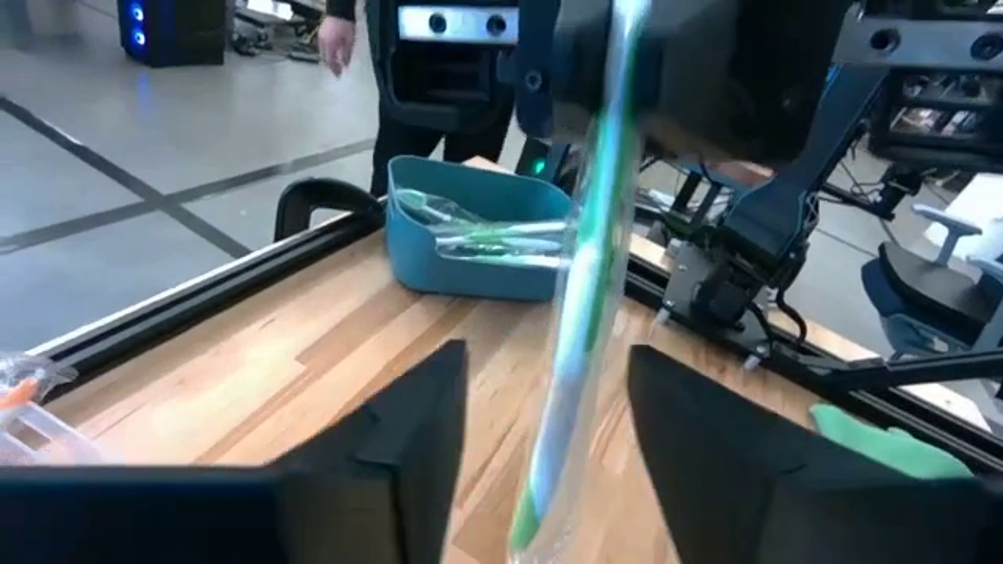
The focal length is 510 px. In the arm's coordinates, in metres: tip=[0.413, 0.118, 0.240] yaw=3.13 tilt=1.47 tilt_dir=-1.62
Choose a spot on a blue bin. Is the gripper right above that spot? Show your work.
Blue bin: at (469, 227)
Spot straight below the gripper: (551, 374)
Error right in the image ≈ -0.009 m
Error up in the image ≈ 0.391 m
Image right, in the arm's axes = (cos(yaw), sin(yaw)) = (cos(3.13), sin(3.13)) = (-1.000, 0.012)
Image up, in the arm's axes = (-sin(yaw), cos(yaw)) = (-0.012, -1.000)
Move = error right × image right + error up × image up = -0.009 × (-1.000, 0.012) + 0.391 × (-0.012, -1.000) = (0.004, -0.391) m
Goal = tip + move = (0.413, 0.118) + (0.004, -0.391) = (0.417, -0.273) m
Length of the move = √(0.004² + (-0.391)²) = 0.391 m
Lined up (within 0.02 m)? 0.391 ≥ 0.02, so no
